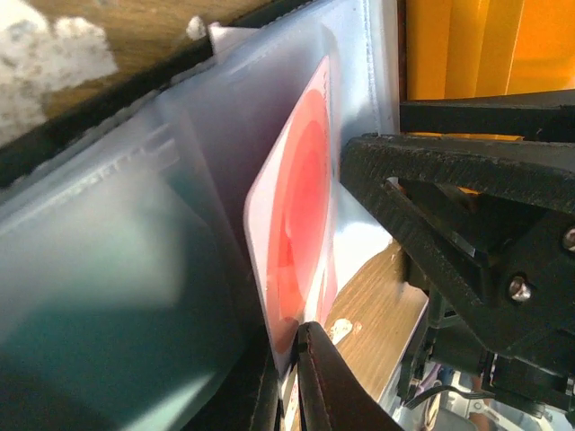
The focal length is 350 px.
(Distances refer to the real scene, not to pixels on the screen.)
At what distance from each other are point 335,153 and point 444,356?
0.383 meters

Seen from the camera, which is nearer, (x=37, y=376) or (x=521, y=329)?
(x=37, y=376)

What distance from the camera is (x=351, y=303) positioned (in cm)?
17.7

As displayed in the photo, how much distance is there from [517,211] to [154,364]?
5.05 inches

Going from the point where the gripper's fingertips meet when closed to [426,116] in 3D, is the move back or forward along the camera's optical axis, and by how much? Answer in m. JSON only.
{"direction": "forward", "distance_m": 0.029}

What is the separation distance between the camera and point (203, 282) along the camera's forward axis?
7.7 cm

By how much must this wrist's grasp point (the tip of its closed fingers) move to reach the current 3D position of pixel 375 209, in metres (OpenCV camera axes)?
(0.027, -0.037, 0.016)

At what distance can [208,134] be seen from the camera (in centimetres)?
6.6

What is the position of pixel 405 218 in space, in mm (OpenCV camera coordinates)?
(37, 0, 108)

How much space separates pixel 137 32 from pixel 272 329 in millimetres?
61

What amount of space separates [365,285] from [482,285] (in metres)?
0.086

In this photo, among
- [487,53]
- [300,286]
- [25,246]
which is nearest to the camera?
[25,246]

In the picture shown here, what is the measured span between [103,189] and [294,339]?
2.31 inches

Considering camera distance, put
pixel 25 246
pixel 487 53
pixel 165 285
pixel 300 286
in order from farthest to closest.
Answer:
pixel 487 53 > pixel 300 286 > pixel 165 285 > pixel 25 246

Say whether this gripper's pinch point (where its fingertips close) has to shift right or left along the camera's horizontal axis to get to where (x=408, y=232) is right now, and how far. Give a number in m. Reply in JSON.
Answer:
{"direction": "right", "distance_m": 0.037}

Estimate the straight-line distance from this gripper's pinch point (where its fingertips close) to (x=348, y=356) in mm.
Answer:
110

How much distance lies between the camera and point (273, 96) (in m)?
0.078

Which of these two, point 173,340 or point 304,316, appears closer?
point 173,340

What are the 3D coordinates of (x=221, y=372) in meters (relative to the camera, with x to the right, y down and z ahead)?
(-0.017, 0.040, 0.092)

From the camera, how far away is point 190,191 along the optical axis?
0.067 meters

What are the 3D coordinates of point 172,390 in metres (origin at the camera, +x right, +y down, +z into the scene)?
(-0.026, 0.038, 0.078)

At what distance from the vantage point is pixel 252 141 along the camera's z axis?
77mm

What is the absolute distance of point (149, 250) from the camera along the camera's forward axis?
2.47 inches

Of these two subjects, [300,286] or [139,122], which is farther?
[300,286]

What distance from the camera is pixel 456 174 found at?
0.307ft

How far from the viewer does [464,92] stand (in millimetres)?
144

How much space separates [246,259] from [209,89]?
1.65 inches
